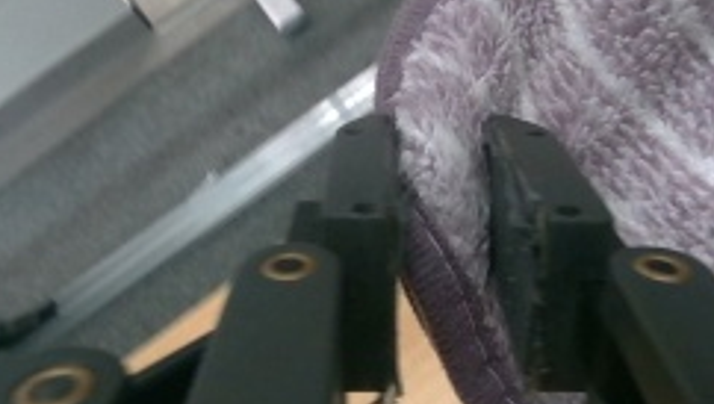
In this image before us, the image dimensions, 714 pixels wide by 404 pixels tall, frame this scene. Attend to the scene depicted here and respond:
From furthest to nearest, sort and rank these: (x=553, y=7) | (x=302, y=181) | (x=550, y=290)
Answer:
1. (x=302, y=181)
2. (x=553, y=7)
3. (x=550, y=290)

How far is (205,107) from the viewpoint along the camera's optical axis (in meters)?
1.359

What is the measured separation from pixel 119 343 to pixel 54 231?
324 mm

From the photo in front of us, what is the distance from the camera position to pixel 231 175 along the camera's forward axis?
1250 millimetres

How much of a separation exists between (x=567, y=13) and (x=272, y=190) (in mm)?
1116

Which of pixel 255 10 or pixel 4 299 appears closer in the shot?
pixel 4 299

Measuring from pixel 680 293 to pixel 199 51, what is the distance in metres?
1.475

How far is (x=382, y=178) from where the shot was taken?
0.276 feet

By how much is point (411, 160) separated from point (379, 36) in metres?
1.251

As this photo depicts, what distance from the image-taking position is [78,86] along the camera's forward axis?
151.1 centimetres

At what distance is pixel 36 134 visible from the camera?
147.4 centimetres

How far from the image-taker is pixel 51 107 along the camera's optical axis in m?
1.504

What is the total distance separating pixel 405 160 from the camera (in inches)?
3.68

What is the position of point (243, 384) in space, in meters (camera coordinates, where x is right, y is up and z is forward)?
(-0.010, -0.016, 0.057)

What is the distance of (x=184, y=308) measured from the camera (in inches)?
45.24

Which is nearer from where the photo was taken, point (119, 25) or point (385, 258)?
point (385, 258)

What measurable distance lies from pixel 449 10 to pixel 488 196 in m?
0.032

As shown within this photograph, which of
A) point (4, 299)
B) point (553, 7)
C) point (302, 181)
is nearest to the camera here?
point (553, 7)

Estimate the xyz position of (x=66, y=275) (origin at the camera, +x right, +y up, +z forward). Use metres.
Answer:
(-0.556, -0.141, 1.272)

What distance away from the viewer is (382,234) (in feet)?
0.250

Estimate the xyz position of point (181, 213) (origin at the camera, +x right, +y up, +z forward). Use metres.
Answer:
(-0.332, -0.021, 1.246)

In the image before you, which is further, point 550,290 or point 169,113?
point 169,113

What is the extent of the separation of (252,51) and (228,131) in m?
0.204
